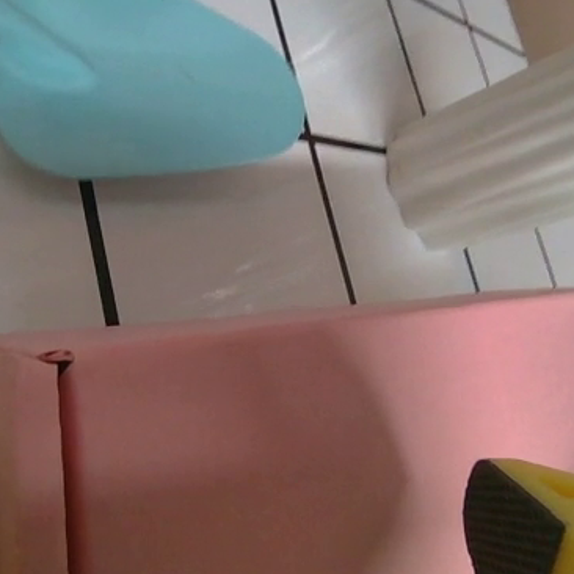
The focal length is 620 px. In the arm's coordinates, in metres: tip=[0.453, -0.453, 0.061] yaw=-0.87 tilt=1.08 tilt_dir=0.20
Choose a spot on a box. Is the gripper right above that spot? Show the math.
Box: at (336, 479)
Going straight down, the gripper lands at: (216, 486)
Gap right in the picture ≈ 0.017 m
Gap up in the picture ≈ 0.001 m
Picture right, in the arm's axes = (cos(yaw), sin(yaw)) = (cos(-0.87), sin(-0.87)) = (0.645, -0.764)
Picture up, in the arm's axes = (-sin(yaw), cos(yaw)) = (0.764, 0.645)
Move = gap right * picture right + gap up * picture up = 0.017 * (0.645, -0.764) + 0.001 * (0.764, 0.645) = (0.012, -0.012) m
Goal = tip + move = (0.453, -0.453) + (0.012, -0.012) = (0.465, -0.465) m
Distance to move = sqrt(0.012^2 + (-0.012)^2) = 0.017 m
Lined up (within 0.02 m)? 0.017 < 0.02, so yes
